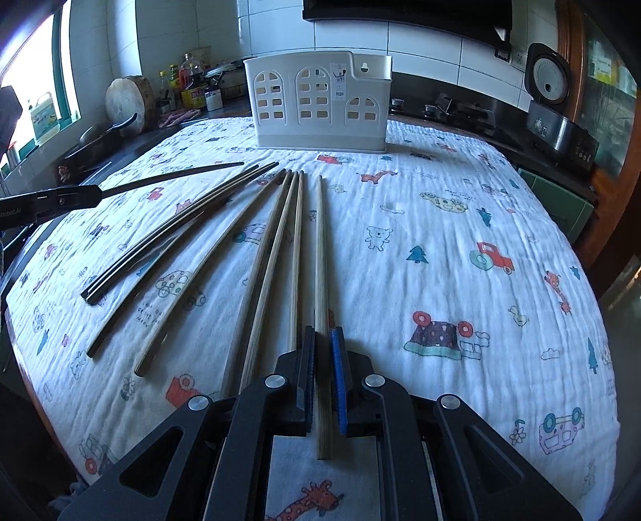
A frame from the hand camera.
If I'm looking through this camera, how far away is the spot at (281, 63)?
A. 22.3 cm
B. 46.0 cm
A
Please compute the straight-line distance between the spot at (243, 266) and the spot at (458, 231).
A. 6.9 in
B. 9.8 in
A
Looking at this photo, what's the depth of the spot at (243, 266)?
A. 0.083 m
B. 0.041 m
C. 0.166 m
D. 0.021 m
C
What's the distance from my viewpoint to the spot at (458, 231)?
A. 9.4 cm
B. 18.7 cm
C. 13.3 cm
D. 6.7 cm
B
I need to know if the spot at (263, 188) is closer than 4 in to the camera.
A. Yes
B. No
B
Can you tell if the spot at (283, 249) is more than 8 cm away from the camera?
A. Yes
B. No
A
